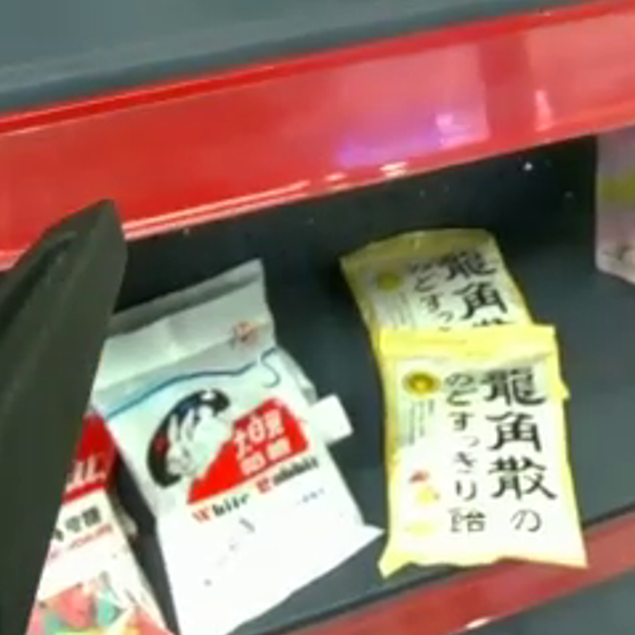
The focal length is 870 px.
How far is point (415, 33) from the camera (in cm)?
25.3
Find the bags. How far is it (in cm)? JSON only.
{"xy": [466, 445], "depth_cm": 60.5}
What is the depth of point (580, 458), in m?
0.625
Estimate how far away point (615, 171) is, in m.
0.692
